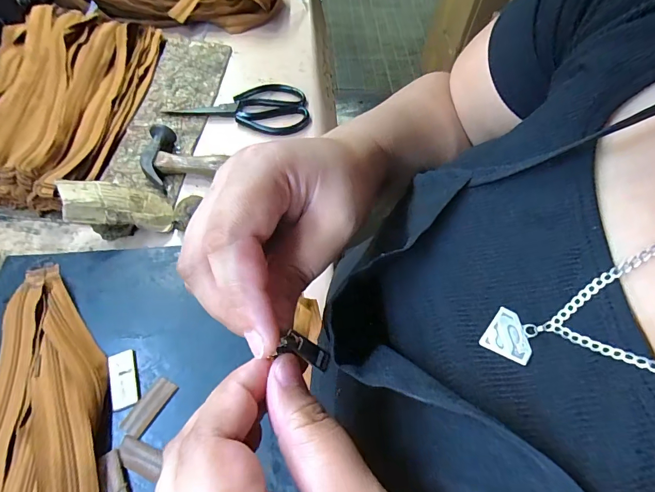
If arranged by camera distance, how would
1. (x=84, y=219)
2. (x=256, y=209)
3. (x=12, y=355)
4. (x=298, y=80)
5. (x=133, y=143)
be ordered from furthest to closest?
1. (x=298, y=80)
2. (x=133, y=143)
3. (x=84, y=219)
4. (x=12, y=355)
5. (x=256, y=209)

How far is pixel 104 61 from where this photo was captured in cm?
56.3

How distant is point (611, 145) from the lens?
164 mm

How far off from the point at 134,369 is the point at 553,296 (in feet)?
1.111

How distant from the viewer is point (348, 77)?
1.748 m

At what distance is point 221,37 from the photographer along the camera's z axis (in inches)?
26.28

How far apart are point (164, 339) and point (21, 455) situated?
0.129 metres

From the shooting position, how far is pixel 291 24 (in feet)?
2.365

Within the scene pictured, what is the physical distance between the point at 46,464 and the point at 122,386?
0.071 meters

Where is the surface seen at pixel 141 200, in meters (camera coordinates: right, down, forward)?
(-0.213, -0.052, 0.435)

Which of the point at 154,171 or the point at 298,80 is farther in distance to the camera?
the point at 298,80

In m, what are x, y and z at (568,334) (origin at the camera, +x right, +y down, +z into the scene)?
(0.097, 0.035, 0.153)

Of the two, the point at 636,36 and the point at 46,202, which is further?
the point at 46,202

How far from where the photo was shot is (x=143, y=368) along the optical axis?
346 millimetres

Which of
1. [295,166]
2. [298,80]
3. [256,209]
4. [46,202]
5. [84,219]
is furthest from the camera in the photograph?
[298,80]

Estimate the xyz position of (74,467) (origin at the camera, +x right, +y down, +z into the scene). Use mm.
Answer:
(-189, 166, 284)

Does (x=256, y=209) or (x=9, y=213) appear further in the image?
(x=9, y=213)

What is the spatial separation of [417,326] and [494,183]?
0.270ft

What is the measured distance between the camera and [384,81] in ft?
5.948

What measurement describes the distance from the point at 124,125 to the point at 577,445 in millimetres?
596

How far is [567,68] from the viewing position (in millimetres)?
194

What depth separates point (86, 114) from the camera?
503 millimetres

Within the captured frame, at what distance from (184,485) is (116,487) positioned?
0.244 metres
